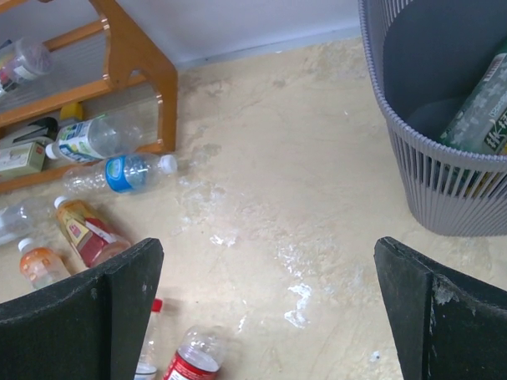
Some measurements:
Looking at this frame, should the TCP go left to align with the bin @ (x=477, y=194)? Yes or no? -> No
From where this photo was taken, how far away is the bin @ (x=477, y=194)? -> The camera is 10.5 in from the bin @ (x=477, y=194).
